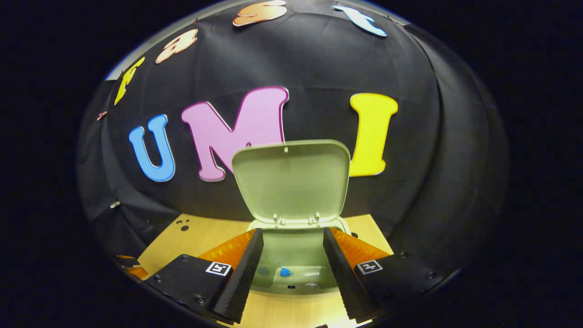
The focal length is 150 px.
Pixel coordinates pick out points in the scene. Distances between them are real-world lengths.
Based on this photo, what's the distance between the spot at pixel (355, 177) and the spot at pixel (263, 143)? 32.0 centimetres
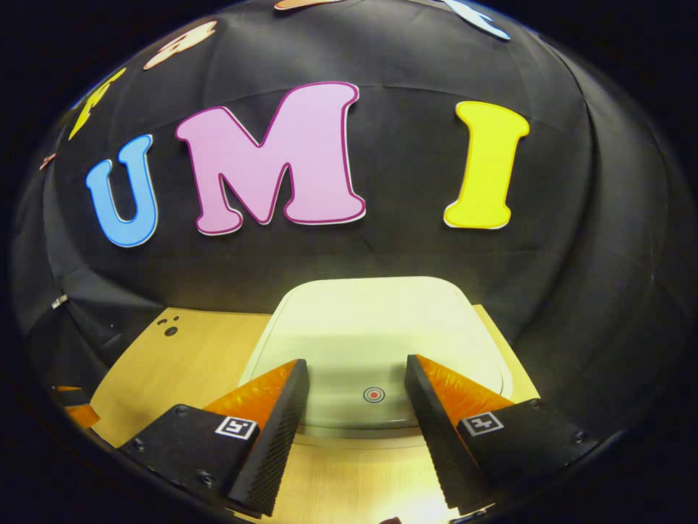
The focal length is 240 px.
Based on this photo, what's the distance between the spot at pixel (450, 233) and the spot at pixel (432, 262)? 8.6 centimetres
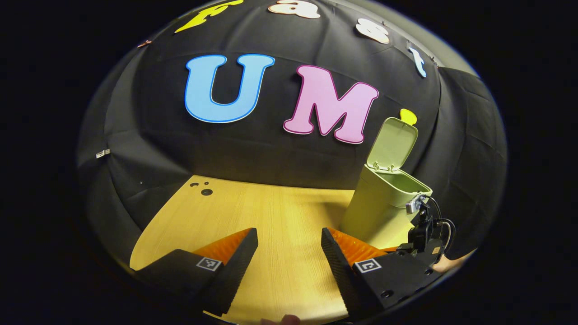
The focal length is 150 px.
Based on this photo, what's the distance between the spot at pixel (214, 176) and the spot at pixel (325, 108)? 58.9 centimetres
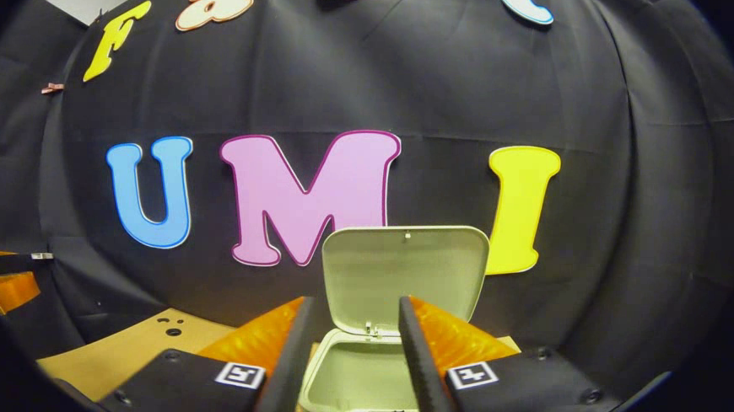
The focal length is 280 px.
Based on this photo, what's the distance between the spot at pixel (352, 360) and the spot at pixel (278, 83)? 57.6 centimetres
